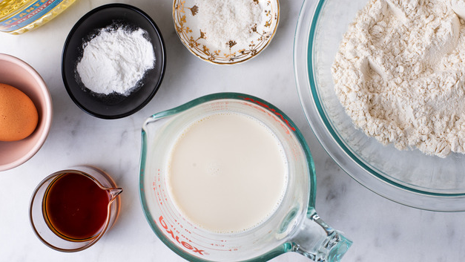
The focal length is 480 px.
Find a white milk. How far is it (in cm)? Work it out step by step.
Pixel: (227, 172)
Edge pixels: (173, 202), (279, 142)
Size in the image = √((279 − 173)² + (202 − 142)²) = 122 px
True size ≈ 8.9 cm
Depth = focal length × true size ÷ size in the image = 480 × 8.9 ÷ 122 = 35.0 cm
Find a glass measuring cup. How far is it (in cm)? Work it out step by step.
Pixel: (50, 224)
Edge pixels: (35, 231), (114, 182)
Size in the image = √((114 − 35)² + (231 − 182)²) = 93 px
True size ≈ 7.2 cm
Depth = focal length × true size ÷ size in the image = 480 × 7.2 ÷ 93 = 37.2 cm
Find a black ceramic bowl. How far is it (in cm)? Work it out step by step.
Pixel: (76, 54)
Edge pixels: (107, 118), (117, 4)
Size in the image = √((117 − 107)² + (118 − 4)²) = 114 px
True size ≈ 9.0 cm
Depth = focal length × true size ÷ size in the image = 480 × 9.0 ÷ 114 = 37.9 cm
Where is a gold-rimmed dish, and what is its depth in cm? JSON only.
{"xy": [193, 8], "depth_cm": 38.3}
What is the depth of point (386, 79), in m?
0.342
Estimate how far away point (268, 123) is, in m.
0.347
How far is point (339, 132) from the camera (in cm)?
35.5
